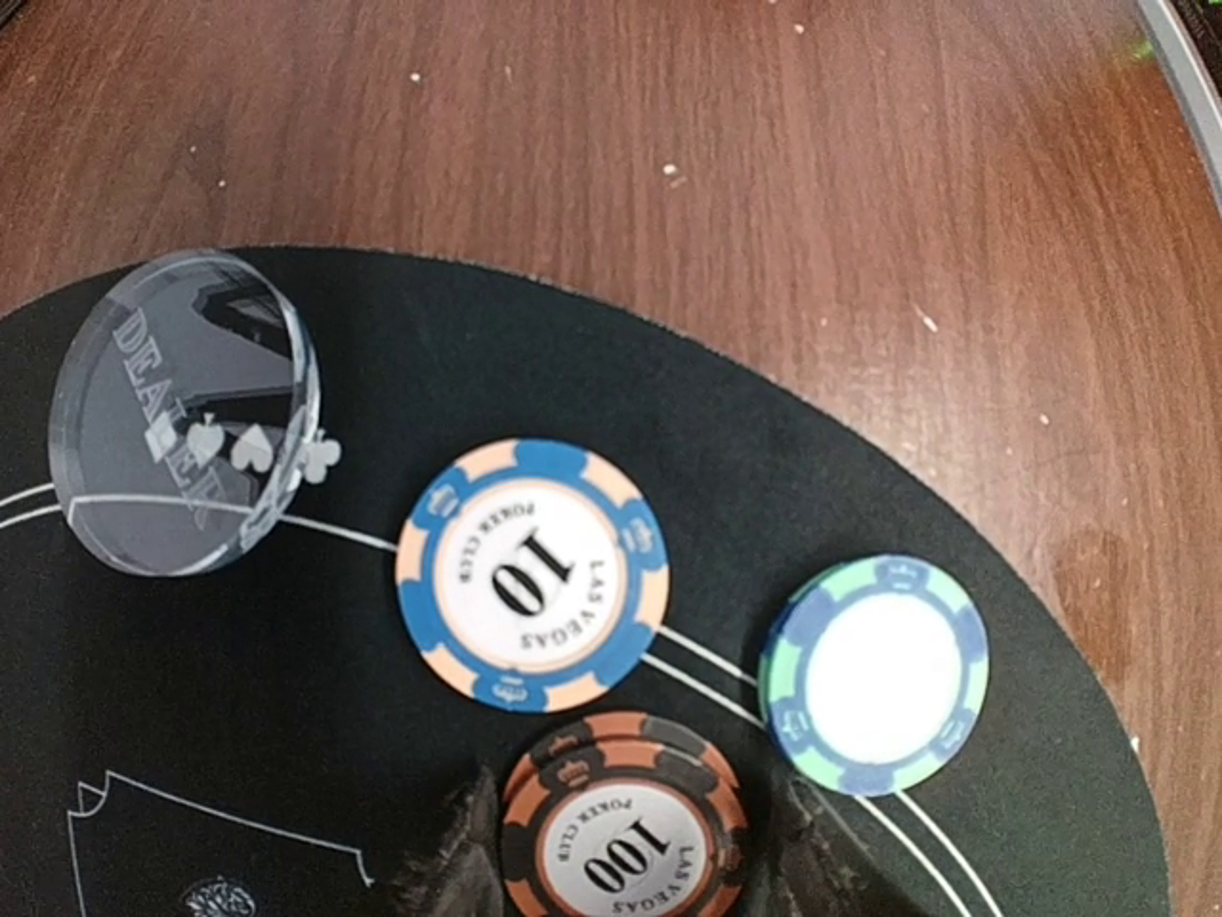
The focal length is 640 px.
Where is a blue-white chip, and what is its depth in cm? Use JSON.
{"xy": [531, 572], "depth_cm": 9.1}
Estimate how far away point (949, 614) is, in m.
0.10
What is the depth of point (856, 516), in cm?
10.5
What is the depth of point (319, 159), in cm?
11.3
